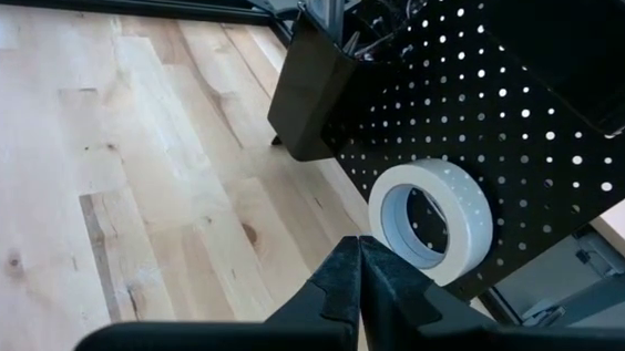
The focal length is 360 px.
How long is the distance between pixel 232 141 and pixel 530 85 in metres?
0.320

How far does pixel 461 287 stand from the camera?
32.8 centimetres

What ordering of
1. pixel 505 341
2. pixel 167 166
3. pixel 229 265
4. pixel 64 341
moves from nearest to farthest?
pixel 505 341, pixel 64 341, pixel 229 265, pixel 167 166

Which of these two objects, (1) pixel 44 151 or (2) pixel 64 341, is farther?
(1) pixel 44 151

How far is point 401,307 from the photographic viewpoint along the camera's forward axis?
6.3 cm

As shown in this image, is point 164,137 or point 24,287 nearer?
point 24,287

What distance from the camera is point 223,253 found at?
339 millimetres

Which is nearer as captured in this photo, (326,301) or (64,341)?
(326,301)

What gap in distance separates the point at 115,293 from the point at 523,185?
33.4cm

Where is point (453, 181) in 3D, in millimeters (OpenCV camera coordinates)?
(116, 5, 289)

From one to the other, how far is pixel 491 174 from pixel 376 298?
258 mm

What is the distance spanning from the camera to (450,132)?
31.8 cm

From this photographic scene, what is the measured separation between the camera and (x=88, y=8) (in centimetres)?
52.3

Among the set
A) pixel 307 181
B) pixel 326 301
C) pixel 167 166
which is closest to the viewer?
pixel 326 301

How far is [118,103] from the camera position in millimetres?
424

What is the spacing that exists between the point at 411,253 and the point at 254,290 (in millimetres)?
152

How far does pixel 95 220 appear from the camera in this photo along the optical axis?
31.9cm

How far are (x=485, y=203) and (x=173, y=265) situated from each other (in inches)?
10.67

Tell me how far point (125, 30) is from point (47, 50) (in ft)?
0.373

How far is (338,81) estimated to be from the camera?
0.318 m

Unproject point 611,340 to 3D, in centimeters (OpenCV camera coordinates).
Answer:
(2.9, 1.6, 3.3)

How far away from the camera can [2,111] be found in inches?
14.33

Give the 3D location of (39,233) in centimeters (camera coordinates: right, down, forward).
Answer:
(-22.2, 4.7, 29.6)
